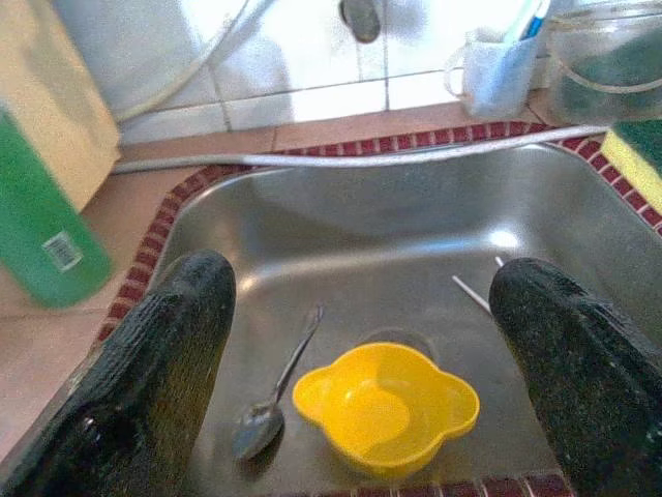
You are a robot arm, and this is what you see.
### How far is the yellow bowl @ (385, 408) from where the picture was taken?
14.5 inches

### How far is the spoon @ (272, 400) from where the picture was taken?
16.0 inches

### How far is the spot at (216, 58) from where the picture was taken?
17.5 inches

